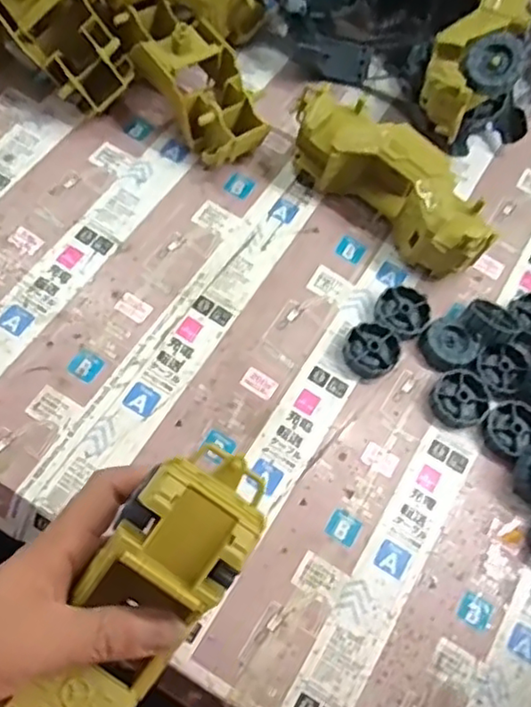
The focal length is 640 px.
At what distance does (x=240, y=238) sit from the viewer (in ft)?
1.61

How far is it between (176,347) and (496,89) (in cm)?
29.2

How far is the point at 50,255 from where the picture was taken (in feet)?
1.50

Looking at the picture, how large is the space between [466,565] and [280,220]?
0.28 meters

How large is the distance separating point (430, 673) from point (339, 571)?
80mm

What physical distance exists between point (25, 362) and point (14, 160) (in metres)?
0.18

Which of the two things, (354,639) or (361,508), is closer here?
(354,639)

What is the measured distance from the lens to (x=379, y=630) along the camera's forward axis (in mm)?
376

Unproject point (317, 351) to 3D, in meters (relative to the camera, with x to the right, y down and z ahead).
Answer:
(0.036, 0.000, 0.459)

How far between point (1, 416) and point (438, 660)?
311 millimetres

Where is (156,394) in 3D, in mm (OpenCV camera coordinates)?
(-73, 28, 421)

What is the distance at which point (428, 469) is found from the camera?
1.425 feet

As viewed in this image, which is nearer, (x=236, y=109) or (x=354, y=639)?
(x=354, y=639)

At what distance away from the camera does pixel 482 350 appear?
0.47 m

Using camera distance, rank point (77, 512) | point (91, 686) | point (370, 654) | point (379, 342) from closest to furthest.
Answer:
point (91, 686), point (77, 512), point (370, 654), point (379, 342)

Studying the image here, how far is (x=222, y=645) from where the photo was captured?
355 millimetres

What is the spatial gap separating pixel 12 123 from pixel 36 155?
0.04 meters

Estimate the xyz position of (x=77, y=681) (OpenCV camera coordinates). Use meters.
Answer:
(-0.082, 0.144, 0.258)

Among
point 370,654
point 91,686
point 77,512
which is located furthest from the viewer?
point 370,654

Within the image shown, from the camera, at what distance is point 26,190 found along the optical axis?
19.01 inches

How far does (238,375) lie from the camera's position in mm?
438

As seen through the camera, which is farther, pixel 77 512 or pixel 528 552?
pixel 528 552

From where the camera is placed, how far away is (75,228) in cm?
47.3
